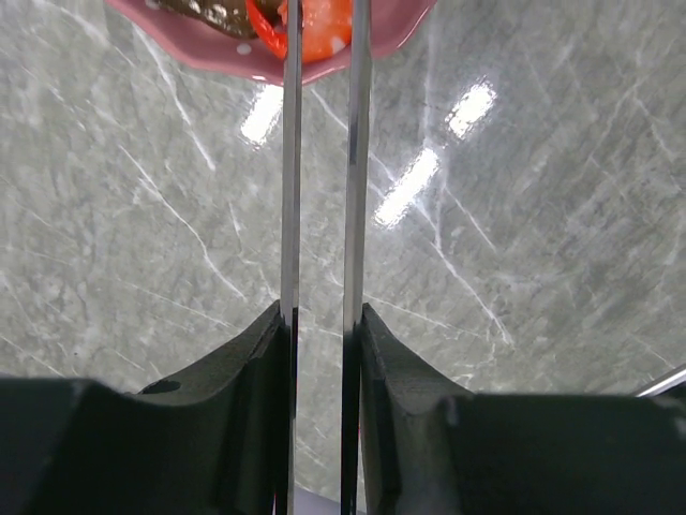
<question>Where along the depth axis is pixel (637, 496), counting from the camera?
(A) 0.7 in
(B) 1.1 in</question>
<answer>(B) 1.1 in</answer>
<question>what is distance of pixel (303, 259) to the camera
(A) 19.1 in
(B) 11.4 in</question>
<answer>(B) 11.4 in</answer>
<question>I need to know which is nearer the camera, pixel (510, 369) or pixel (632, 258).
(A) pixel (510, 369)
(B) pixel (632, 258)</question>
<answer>(B) pixel (632, 258)</answer>
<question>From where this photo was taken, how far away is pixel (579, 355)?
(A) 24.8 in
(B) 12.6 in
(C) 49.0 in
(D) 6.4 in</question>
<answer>(B) 12.6 in</answer>
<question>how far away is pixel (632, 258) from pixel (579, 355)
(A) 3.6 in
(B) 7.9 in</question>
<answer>(A) 3.6 in</answer>
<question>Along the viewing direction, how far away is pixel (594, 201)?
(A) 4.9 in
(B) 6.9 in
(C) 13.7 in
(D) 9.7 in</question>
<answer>(D) 9.7 in</answer>
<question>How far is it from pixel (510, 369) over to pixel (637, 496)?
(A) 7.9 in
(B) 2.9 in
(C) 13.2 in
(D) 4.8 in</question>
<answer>(C) 13.2 in</answer>
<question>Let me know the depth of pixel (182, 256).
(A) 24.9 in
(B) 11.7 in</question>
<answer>(B) 11.7 in</answer>
